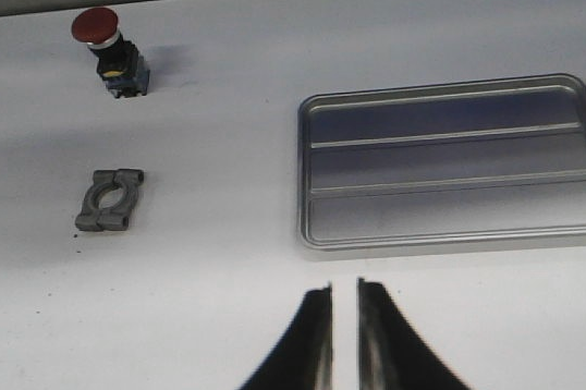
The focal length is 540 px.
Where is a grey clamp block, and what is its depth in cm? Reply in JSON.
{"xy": [112, 218], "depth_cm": 41.3}
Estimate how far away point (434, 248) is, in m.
0.38
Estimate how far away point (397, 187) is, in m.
0.41
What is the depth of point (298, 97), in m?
0.47
